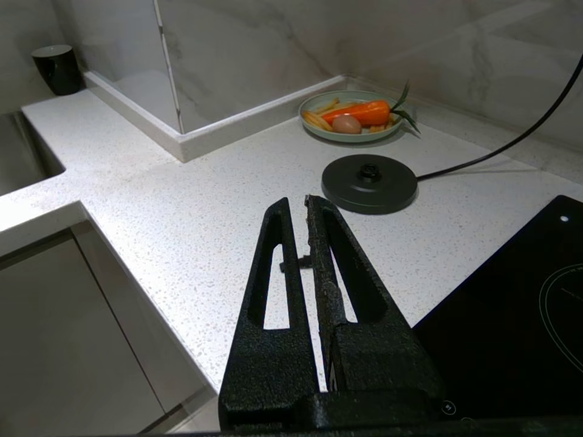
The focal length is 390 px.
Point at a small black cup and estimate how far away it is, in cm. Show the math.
Position in the image: (54, 56)
Edge pixels: (41, 75), (77, 64)
Size in the image = sqrt((77 - 41)^2 + (75 - 64)^2) = 38 px
Physical size: about 8.7 cm
Distance from the camera = focal length * physical size / size in the image = 390 * 8.7 / 38 = 89.3 cm
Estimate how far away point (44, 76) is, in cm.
93.0
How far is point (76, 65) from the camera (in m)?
0.937
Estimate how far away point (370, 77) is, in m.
0.816
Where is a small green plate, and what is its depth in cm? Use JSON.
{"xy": [319, 101], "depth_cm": 80.3}
